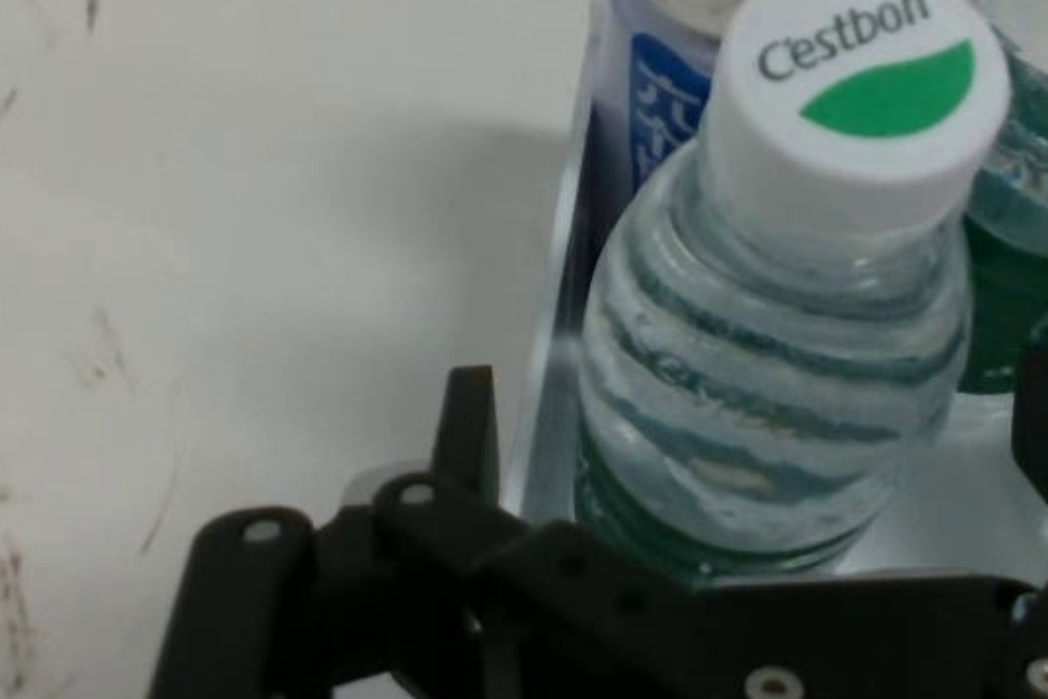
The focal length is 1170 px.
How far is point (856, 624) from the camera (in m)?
0.110
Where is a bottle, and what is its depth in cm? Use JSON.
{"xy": [778, 314], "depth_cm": 15.3}
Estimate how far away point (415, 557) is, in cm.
12.8
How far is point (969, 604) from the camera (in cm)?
11.2
